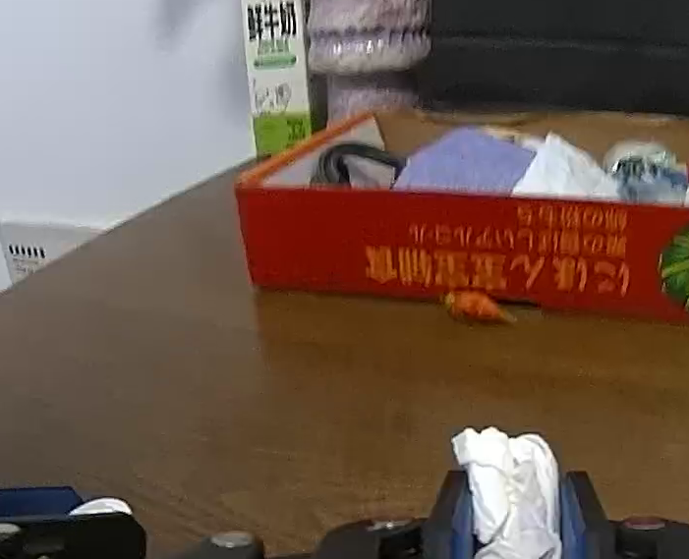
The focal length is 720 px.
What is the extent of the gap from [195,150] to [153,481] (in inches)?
29.98

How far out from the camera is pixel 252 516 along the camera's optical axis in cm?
27.2

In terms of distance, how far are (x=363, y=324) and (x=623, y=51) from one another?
1.160 feet

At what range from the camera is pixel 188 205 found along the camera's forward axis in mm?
671

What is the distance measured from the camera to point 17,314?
492 mm

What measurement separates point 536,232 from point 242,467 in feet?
0.62

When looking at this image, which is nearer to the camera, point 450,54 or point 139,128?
point 450,54

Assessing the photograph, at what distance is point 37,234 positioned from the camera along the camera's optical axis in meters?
1.26

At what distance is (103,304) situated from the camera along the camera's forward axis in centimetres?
48.6

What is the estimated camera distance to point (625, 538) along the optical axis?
9.1 cm

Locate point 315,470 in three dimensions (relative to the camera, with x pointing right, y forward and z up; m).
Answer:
(-0.014, 0.293, -0.077)

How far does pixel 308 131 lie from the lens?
78.6 centimetres

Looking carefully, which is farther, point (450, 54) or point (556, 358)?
point (450, 54)

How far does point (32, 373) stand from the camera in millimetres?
407

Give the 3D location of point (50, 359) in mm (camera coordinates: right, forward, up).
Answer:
(-183, 422, -45)

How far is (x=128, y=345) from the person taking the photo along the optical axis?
42.2cm

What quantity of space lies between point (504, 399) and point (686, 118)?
0.37 meters

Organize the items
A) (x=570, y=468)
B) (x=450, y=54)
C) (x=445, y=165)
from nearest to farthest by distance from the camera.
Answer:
(x=570, y=468) < (x=445, y=165) < (x=450, y=54)

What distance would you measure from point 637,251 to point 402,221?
128mm

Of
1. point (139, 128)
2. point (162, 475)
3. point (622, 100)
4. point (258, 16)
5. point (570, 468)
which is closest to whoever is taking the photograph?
point (570, 468)

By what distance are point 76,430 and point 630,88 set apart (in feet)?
1.65

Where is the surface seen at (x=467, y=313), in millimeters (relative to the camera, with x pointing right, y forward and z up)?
(66, 389, -19)

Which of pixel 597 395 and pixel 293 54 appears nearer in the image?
pixel 597 395
